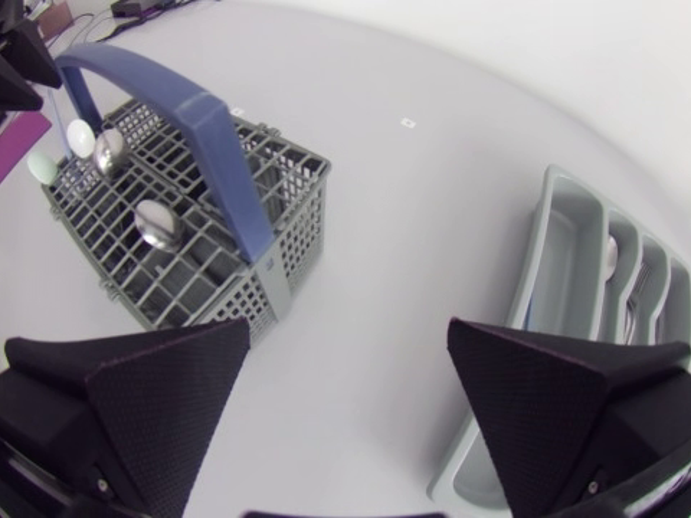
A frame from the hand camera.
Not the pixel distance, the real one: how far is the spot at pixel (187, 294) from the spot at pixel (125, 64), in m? Approximately 0.119 m.
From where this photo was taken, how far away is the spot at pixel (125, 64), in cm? Approximately 10.0 cm.
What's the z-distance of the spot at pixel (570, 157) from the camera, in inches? Approximately 16.1 in.
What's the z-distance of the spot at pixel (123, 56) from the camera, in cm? Approximately 10.2 cm.
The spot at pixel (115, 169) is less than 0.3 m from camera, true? Yes.
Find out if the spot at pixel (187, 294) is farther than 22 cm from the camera No.
